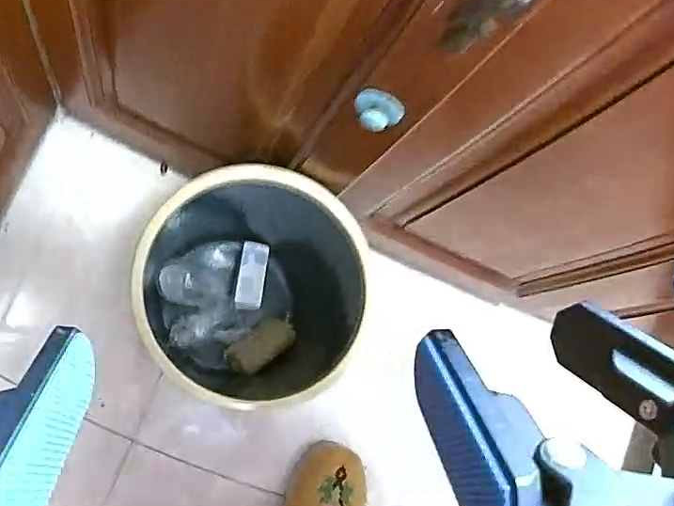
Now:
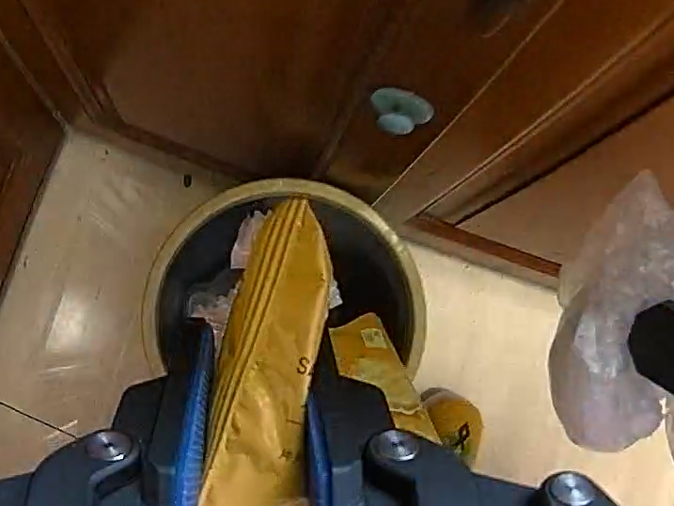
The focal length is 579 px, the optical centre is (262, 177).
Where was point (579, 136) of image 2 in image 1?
[517, 147]
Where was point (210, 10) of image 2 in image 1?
[235, 14]
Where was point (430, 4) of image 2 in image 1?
[412, 30]
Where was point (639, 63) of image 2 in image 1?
[566, 90]
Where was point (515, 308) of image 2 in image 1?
[452, 312]
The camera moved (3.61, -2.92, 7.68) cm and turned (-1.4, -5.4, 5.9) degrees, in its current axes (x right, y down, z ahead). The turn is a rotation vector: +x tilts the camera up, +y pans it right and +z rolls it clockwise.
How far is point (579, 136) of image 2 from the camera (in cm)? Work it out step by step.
In image 1: (517, 147)
Lens distortion: too large to triangulate
Depth ≈ 30.7 cm
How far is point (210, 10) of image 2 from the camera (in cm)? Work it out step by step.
In image 1: (235, 14)
Lens distortion: small
With the camera's turn undone = (235, 14) rotated by (1.4, 5.4, -5.9) degrees = (272, 0)
Parallax in x = 272 − 210 = 62 px
Pixels from centre = 272 − 262 = 10 px
Depth = (focal length × move right − pixels from centre × move ahead) ÷ parallax = (579 × 3.61 − 10 × 7.68) ÷ 62 = (2090.19 − 76.8) ÷ 62 = 2013.39 ÷ 62 = 32.5 cm
